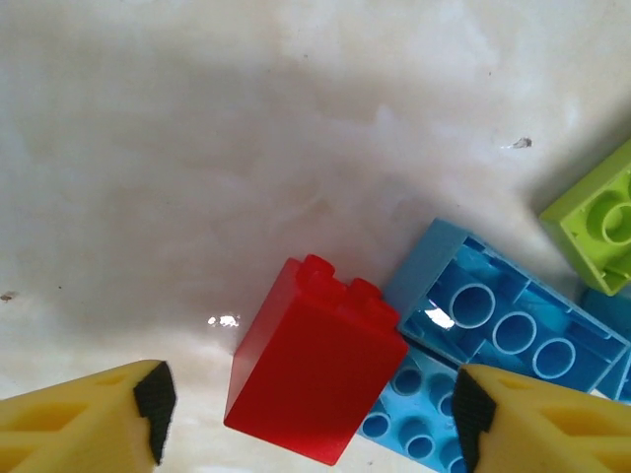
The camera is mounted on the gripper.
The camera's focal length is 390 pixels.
**Would a 7cm advance of the TCP along its approach vector fall short of the lime green lego seen at column 596, row 221? Return a boolean.**
false

**Would a 4cm advance of the TCP along its approach vector fall short of the blue lego seen at column 503, row 314? Return a boolean.**
false

**In the wrist camera's image, what's the vertical gap between the red lego seen at column 315, row 370 and the gripper's pointing direction? (in centimeters) Reply in plain English.**
0.2cm up.

**Where's the blue lego seen at column 503, row 314 relative to the claw, left or right? Reply in plain English.**
Easy: right.

**Where does the red lego seen at column 315, row 370 sit laterally compared with the fingertips? (in centimeters) Reply in plain English.**
About 0.1cm right.

**Work out how far left or right the lime green lego seen at column 596, row 221 is from the claw. (in centimeters) Reply in plain English.**
For the lime green lego seen at column 596, row 221: 8.4cm right.

